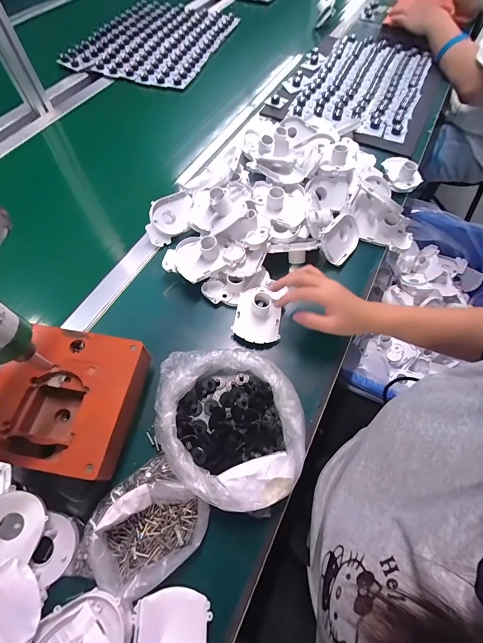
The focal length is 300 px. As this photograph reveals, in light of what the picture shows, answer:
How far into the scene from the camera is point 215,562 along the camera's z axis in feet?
1.029

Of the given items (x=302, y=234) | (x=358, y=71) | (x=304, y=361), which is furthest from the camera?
(x=358, y=71)

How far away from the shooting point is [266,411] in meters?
0.385

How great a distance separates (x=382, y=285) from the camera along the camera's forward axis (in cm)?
75.5

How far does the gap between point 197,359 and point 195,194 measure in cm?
30.6

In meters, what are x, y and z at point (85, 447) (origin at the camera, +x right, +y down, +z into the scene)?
(-0.159, 0.128, 0.306)

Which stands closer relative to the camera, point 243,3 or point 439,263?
point 439,263

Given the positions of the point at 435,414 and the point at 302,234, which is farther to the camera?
the point at 302,234

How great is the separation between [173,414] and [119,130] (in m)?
0.883

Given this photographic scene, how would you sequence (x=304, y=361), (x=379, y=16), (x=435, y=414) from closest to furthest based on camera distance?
(x=435, y=414), (x=304, y=361), (x=379, y=16)

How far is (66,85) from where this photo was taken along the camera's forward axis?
2.497 feet

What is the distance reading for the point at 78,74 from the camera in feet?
2.495

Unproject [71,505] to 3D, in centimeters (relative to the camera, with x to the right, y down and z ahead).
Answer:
(-18.5, 20.1, 32.7)

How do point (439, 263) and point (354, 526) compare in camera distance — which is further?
point (439, 263)

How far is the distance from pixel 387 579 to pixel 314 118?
780 millimetres

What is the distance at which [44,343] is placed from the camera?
35.4cm

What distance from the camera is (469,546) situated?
0.197 m

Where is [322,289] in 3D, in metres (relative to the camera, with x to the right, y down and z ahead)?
(0.105, -0.042, 0.387)

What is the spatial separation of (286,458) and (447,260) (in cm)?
74.1

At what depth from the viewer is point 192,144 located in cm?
93.8

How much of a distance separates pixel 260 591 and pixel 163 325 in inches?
16.56

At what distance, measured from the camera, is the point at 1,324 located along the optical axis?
0.733 ft

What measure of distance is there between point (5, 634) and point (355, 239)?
625 millimetres
